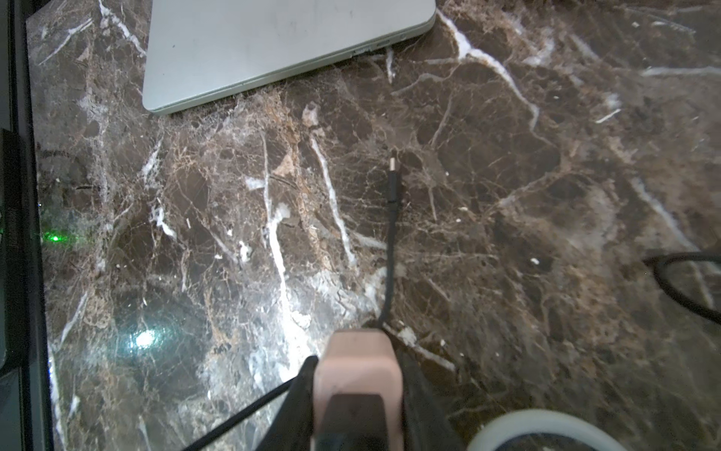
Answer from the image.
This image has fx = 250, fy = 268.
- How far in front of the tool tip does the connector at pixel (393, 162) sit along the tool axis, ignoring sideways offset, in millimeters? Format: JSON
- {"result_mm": 84}
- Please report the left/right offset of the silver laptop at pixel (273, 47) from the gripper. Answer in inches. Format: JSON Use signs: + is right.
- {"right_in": -2}
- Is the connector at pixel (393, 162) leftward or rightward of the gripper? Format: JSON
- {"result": "right"}
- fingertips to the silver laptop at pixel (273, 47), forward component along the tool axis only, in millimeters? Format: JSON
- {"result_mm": 138}
